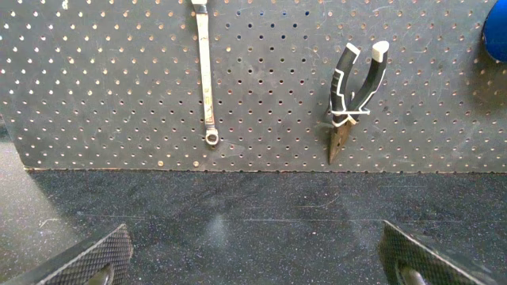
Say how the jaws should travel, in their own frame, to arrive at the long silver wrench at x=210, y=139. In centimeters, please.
6.8 cm to the left / 8.1 cm down / 24.6 cm forward
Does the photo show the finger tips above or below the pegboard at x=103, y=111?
below
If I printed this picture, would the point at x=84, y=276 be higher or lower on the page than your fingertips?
lower
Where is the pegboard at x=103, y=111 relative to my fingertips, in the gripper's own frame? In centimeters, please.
21.2 cm to the left / 4.1 cm down / 24.5 cm forward
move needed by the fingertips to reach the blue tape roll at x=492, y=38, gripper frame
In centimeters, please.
25.5 cm to the right / 5.2 cm up / 25.3 cm forward
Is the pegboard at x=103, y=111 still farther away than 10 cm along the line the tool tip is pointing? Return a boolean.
true
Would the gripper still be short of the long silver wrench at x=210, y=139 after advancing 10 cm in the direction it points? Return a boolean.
true
